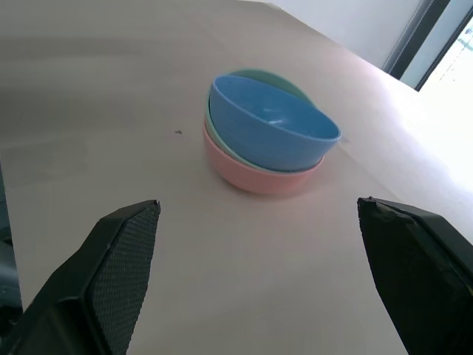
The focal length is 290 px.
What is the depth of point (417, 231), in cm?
7.0
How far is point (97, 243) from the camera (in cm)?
6.8
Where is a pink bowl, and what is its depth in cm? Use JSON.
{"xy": [248, 179], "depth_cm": 28.1}
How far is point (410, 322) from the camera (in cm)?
7.1
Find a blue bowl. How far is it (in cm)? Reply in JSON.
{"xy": [273, 129], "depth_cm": 24.0}
